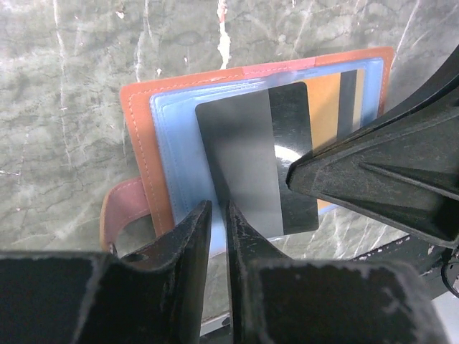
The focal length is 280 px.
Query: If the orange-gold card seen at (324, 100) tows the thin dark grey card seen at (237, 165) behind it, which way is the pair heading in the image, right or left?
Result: right
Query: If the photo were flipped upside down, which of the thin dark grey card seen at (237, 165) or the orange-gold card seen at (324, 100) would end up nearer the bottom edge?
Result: the orange-gold card
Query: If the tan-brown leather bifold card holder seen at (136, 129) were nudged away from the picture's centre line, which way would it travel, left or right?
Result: left
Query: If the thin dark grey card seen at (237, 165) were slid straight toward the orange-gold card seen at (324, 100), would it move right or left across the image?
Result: right
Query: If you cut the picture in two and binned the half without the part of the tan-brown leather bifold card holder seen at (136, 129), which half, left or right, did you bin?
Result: right
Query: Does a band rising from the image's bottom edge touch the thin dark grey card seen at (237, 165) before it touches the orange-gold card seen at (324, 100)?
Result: yes
